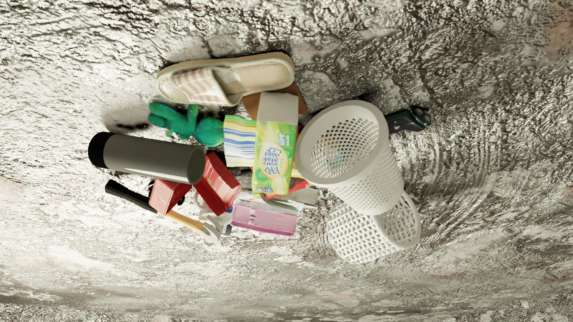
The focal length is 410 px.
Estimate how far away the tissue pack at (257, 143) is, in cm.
82.6
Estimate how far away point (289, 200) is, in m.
1.060
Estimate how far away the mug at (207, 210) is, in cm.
114.4
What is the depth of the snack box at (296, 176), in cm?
95.1
